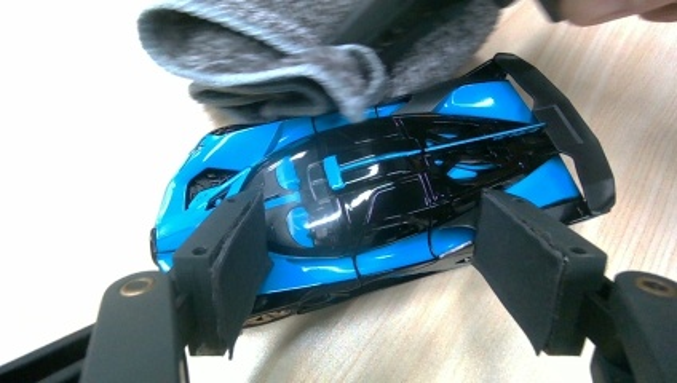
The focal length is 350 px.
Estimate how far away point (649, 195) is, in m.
0.146
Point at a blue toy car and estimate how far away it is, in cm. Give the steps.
Location: (372, 184)
Edge pixels: (357, 123), (400, 281)
Apparent span = sqrt((400 - 357)^2 + (281 - 123)^2) = 164 px
True span ≈ 5.7 cm
Depth = focal length * true span / apparent span = 350 * 5.7 / 164 = 12.2 cm
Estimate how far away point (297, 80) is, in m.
0.118
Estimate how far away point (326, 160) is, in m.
0.118
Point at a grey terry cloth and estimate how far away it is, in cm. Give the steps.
Location: (269, 55)
Edge pixels: (155, 61), (463, 61)
Apparent span = 463 - 155 = 308 px
True span ≈ 11.5 cm
Depth = focal length * true span / apparent span = 350 * 11.5 / 308 = 13.1 cm
